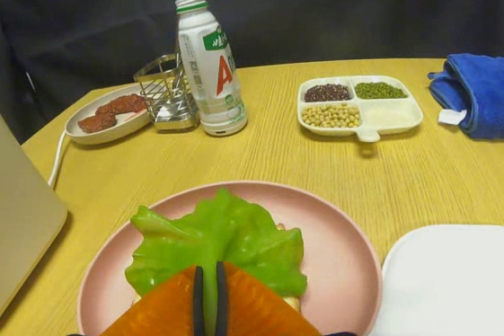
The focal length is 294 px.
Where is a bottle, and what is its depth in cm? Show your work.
Pixel: (211, 66)
Edge pixels: (184, 72), (233, 60)
Apparent span = √((233 - 184)² + (72 - 60)²) = 50 px
Actual span ≈ 6.2 cm
Distance = focal length × actual span / apparent span = 294 × 6.2 / 50 = 36.5 cm
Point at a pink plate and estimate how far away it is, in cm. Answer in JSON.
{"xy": [339, 238], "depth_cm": 18.6}
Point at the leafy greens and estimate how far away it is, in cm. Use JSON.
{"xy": [217, 238], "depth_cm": 15.6}
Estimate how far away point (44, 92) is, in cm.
96.9
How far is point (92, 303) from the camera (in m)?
0.17
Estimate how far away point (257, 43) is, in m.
0.66
